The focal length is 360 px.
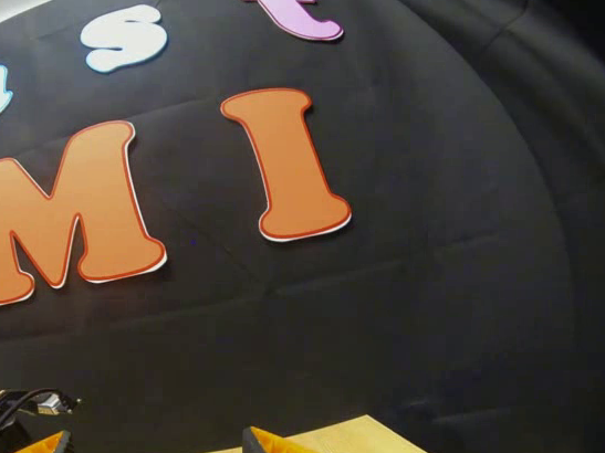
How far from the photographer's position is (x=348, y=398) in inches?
20.85

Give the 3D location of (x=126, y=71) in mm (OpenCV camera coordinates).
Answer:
(-300, -365, 583)

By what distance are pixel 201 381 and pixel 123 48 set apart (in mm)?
753

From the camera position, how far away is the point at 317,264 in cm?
54.9

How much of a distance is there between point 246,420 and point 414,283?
0.373 meters

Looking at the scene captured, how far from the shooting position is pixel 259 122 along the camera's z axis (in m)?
0.585

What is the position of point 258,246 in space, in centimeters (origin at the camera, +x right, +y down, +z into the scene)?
(-6.8, 3.5, 54.0)

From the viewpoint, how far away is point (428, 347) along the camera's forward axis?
1.842 ft

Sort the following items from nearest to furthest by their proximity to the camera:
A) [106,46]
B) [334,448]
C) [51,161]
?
[334,448], [51,161], [106,46]

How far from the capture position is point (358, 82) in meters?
0.638

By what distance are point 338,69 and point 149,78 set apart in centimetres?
36.2

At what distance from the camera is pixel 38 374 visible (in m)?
0.436

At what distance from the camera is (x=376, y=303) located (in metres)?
0.556

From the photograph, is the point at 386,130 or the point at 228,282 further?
the point at 386,130

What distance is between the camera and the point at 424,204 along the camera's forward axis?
23.61 inches

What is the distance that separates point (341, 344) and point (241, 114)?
17.78 inches

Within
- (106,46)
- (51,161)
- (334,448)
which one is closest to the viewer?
(334,448)

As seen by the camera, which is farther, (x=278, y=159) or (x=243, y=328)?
(x=278, y=159)

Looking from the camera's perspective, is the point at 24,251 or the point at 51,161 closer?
the point at 24,251

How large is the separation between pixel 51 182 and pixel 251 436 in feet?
1.927

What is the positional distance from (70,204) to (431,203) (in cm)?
61.9

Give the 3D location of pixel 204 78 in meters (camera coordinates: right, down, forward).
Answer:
(-0.150, -0.315, 0.597)

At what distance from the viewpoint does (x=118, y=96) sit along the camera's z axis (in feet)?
1.855
